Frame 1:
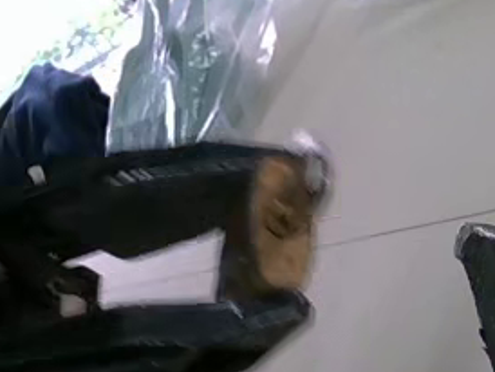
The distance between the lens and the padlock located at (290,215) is 137 mm.
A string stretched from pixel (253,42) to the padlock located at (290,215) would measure 392 mm.
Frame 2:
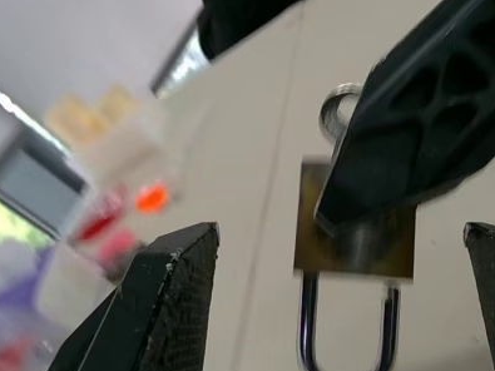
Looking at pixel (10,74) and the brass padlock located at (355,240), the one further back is pixel (10,74).
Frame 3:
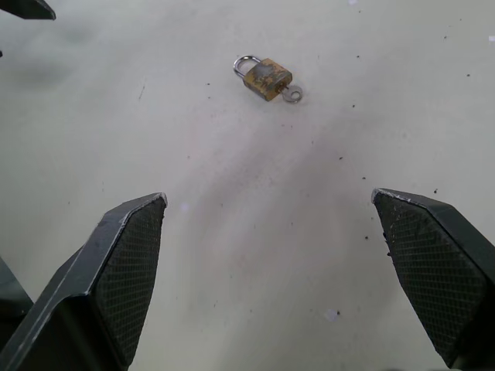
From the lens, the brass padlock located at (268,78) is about 180 mm away.
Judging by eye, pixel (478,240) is 65 mm from the camera.
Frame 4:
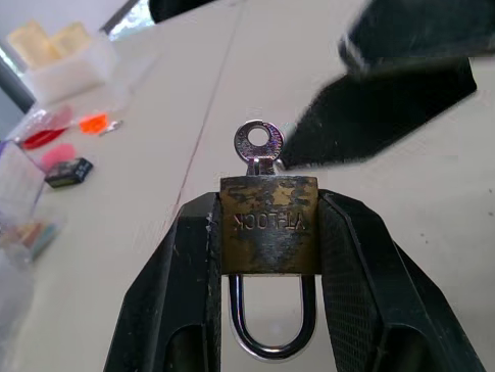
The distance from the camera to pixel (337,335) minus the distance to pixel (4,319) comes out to -178 mm.
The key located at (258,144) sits 105 mm from the camera.
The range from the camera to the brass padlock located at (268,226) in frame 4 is 93 mm.
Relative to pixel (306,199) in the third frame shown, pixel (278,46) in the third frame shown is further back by 49 mm.
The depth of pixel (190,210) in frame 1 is 142 mm.
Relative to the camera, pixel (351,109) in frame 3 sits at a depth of 163 mm.
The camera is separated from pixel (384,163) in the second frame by 91 mm.
